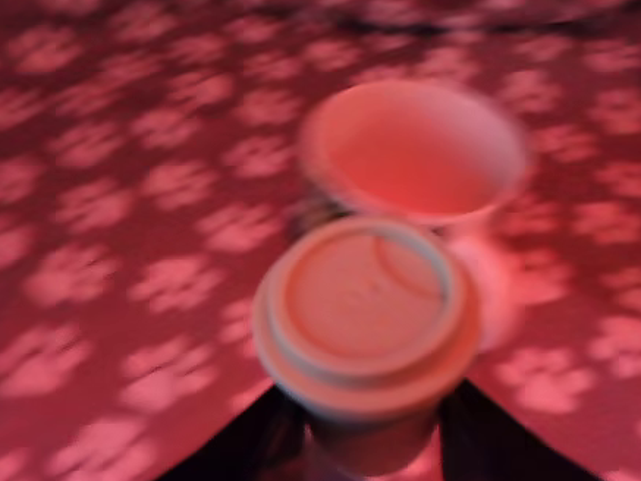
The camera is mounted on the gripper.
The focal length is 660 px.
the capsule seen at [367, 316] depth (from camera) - 9.3cm
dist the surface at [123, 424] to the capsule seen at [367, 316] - 17.9cm
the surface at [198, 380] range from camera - 25.8cm
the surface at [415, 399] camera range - 8.9cm
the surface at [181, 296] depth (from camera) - 28.6cm
